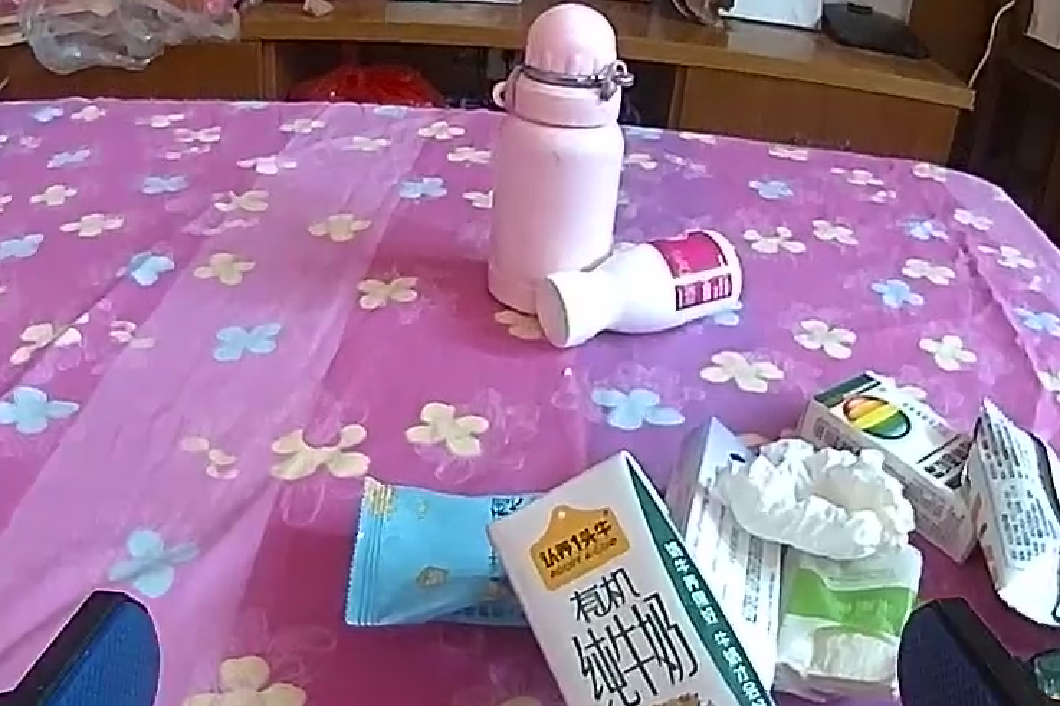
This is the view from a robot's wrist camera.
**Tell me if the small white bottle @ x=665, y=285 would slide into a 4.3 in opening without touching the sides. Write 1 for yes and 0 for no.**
1

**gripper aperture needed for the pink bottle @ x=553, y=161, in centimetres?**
Around 6.7 cm, I'd say.

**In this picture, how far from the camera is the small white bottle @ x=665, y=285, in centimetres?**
It's about 46.5 cm away.

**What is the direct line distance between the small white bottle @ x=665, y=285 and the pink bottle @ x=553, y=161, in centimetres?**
That's roughly 8.8 cm.

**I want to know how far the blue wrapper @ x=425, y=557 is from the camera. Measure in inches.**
Somewhere near 12.1 in.

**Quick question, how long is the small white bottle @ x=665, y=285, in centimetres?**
About 11.8 cm.

